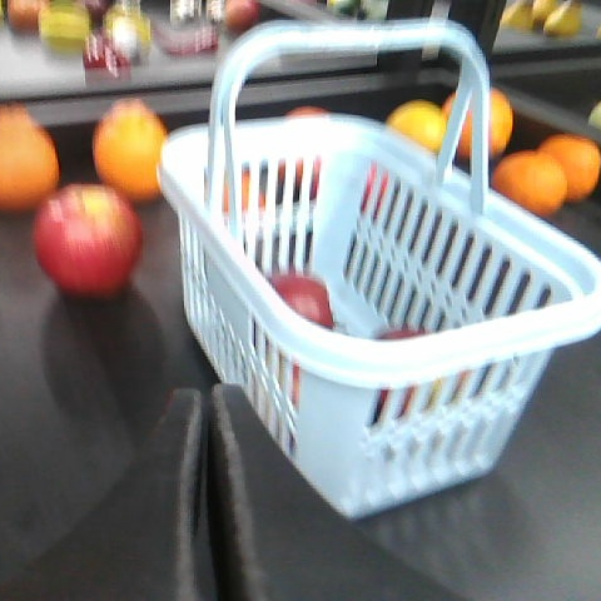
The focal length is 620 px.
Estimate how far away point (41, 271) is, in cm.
57.9
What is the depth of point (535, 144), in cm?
82.4
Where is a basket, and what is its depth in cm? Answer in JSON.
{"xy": [387, 422], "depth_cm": 31.6}
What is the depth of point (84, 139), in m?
0.75
